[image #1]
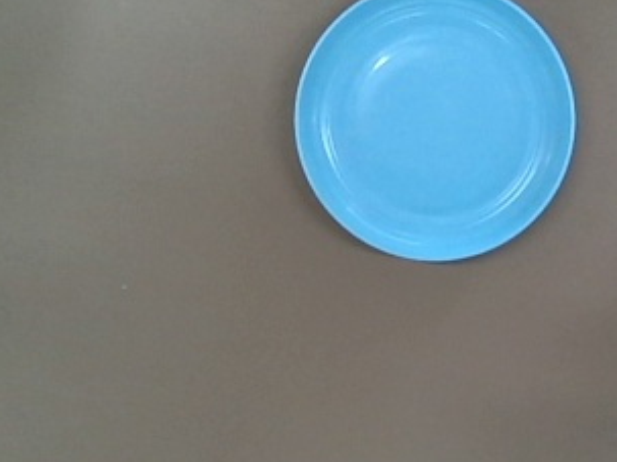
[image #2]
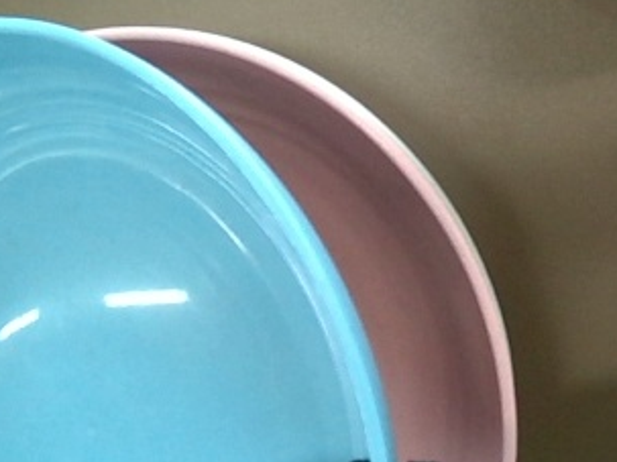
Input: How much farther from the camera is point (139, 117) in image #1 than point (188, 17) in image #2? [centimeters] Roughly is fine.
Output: 36 centimetres
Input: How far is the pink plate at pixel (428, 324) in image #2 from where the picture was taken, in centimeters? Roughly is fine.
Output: 22 centimetres
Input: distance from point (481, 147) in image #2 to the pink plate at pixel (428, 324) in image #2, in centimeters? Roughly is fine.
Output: 5 centimetres
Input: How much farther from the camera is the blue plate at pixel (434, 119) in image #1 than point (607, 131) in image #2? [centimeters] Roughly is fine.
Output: 37 centimetres
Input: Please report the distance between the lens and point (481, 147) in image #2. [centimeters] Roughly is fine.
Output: 22 centimetres
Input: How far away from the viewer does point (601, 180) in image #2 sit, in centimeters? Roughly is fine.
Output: 21 centimetres
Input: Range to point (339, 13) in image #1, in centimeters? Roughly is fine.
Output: 57 centimetres
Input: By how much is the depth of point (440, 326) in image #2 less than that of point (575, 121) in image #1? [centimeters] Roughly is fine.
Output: 35 centimetres
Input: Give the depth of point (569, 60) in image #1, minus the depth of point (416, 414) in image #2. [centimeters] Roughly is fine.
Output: 33 centimetres
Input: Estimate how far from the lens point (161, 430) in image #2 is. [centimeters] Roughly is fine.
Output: 19 centimetres
